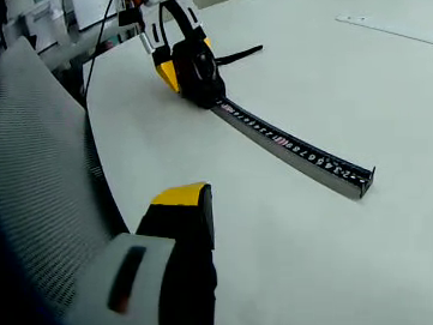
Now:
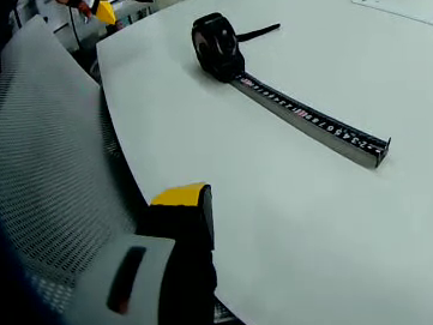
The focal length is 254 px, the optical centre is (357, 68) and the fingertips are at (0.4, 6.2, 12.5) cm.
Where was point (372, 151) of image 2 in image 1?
[355, 181]
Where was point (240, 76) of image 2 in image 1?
[220, 101]
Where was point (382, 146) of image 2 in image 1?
[366, 176]
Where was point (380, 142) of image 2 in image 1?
[364, 171]
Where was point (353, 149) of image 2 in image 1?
[335, 179]
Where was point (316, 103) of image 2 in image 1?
[295, 132]
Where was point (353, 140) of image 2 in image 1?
[335, 170]
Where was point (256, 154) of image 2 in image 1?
[236, 184]
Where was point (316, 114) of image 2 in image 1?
[297, 142]
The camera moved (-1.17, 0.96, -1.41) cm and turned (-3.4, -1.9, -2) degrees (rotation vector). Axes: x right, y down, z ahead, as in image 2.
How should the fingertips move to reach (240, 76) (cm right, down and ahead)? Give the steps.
In image 1: (220, 101)
Lens distortion: too large to triangulate
Depth ~ 32.2 cm
Right of the camera ~ -16.0 cm
Down from the camera ~ 1.0 cm
Offset = (right, down, depth) - fingertips = (-16.0, 1.0, 32.2) - (0.4, 6.2, 12.5) = (-16.4, -5.2, 19.7) cm
Is that point where the fingertips would close? no
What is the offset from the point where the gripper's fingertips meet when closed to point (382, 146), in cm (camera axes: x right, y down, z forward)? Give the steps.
In image 1: (366, 176)
Lens distortion: too large to triangulate
Depth ~ 23.1 cm
Right of the camera ~ 2.4 cm
Down from the camera ~ 7.4 cm
Offset = (right, down, depth) - fingertips = (2.4, 7.4, 23.1) - (0.4, 6.2, 12.5) = (2.0, 1.2, 10.6) cm
Is that point where the fingertips would close? no
